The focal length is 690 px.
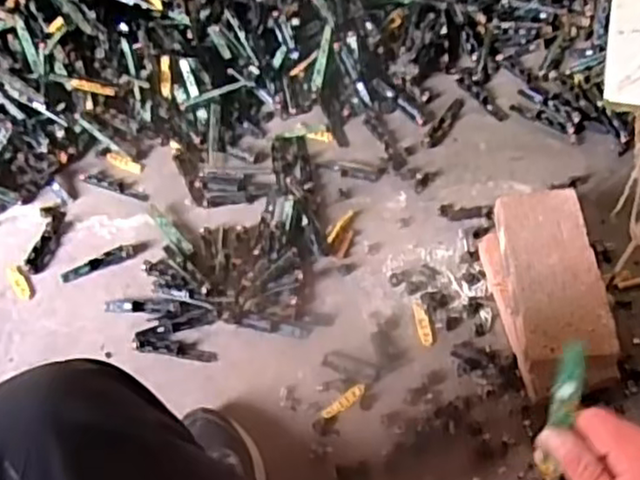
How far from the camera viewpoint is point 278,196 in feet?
3.092

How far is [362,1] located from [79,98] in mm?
429

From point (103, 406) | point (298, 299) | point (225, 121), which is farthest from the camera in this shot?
point (225, 121)

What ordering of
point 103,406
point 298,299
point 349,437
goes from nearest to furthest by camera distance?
1. point 103,406
2. point 349,437
3. point 298,299

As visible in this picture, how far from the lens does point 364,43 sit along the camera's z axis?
1.005 meters

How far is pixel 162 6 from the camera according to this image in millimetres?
1018

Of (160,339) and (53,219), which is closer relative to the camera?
(160,339)

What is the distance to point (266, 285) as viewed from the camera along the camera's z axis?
0.881 m

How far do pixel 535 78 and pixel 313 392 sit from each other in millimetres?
550

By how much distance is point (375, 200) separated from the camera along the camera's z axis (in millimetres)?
940

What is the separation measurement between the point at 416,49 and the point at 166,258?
458mm

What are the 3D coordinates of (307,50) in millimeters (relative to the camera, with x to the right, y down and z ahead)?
(-17, -274, 1006)

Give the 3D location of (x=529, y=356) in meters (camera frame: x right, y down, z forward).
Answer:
(0.230, 0.128, 0.741)

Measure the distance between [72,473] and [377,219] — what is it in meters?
0.635

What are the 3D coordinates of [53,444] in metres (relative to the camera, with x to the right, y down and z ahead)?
(-0.131, 0.101, 0.346)

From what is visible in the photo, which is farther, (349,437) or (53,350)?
(53,350)

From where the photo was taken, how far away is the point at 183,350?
863 mm

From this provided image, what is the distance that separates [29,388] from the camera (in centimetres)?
37.5

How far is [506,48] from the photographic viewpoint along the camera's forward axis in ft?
3.333

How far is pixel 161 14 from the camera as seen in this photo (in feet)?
3.372

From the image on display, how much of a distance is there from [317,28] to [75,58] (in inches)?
13.53

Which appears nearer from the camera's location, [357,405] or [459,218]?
[357,405]

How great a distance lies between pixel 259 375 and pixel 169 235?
23.4 centimetres
